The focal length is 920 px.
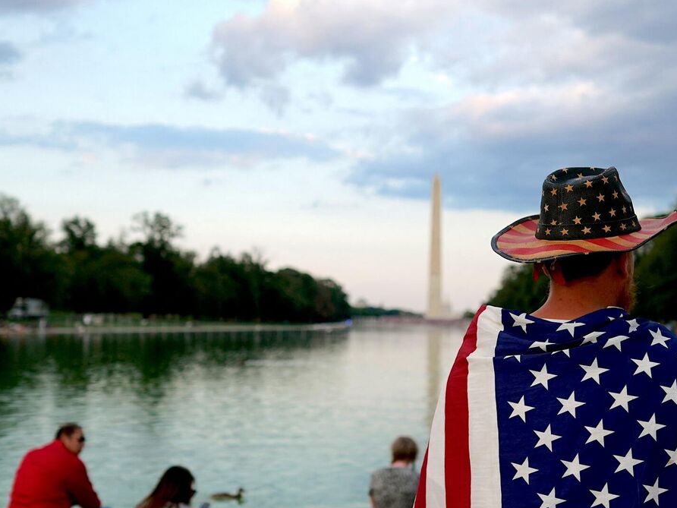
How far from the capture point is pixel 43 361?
3710cm

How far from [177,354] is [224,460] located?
104 ft

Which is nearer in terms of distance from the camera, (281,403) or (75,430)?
(75,430)

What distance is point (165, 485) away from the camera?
630 centimetres

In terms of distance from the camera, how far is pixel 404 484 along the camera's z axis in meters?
7.78

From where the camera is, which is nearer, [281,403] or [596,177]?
[596,177]

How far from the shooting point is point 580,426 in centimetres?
236

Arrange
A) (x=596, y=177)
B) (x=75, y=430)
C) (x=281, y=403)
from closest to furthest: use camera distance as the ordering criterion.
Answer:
1. (x=596, y=177)
2. (x=75, y=430)
3. (x=281, y=403)

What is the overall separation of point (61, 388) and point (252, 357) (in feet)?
69.0

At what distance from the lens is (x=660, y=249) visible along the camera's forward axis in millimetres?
70112

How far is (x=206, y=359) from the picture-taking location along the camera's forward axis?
43.0 meters

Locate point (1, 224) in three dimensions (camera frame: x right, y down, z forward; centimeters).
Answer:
(-2719, -232, 7508)

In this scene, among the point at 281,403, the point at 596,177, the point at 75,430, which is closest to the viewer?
the point at 596,177

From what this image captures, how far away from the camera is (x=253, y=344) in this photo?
66922 mm

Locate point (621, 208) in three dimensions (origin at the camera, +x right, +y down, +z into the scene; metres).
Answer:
(0.76, -0.12, 2.49)

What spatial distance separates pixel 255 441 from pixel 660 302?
6238 centimetres

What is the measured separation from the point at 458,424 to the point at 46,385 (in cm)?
2637

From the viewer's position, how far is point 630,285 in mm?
2529

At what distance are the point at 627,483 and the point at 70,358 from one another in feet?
130

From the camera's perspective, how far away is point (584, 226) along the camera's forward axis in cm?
244

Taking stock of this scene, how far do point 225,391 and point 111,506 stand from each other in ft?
49.6

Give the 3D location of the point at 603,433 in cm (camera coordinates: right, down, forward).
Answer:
(68, 46, 235)
